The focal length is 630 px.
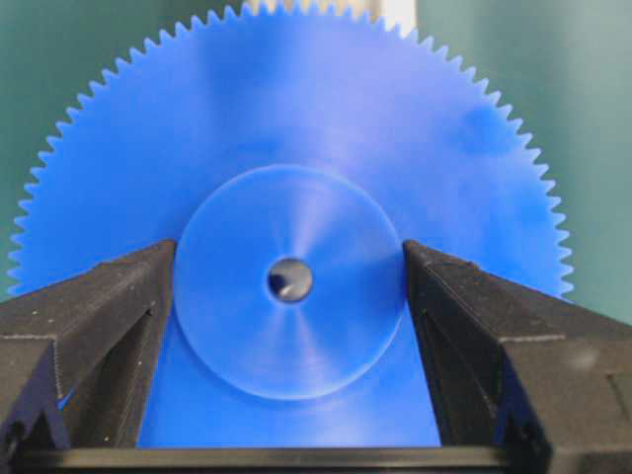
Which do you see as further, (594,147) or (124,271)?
(594,147)

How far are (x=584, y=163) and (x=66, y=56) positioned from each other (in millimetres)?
208

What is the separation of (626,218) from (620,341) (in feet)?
0.538

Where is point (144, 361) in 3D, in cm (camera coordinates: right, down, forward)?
(-3.7, 3.0, 14.6)

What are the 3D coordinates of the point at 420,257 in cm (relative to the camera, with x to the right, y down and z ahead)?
(2.7, 0.6, 14.5)

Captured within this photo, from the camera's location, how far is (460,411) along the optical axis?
126 mm

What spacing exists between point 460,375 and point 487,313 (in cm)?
2.6

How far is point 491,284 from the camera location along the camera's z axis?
12.2 centimetres

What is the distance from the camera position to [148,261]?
0.144 meters

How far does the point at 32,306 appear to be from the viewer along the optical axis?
11.2cm

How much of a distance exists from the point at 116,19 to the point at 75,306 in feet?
0.568

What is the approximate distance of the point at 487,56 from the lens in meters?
0.236

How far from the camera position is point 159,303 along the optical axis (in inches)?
5.99

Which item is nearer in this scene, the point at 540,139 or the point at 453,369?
the point at 453,369

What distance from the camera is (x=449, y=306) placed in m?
0.123

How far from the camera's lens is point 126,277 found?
132 mm

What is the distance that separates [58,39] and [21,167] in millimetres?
54

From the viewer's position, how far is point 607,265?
0.775 feet

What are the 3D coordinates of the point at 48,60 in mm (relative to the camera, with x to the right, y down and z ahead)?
(-104, -70, 256)

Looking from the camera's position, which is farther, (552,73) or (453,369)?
(552,73)

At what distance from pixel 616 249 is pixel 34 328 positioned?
21.0 cm
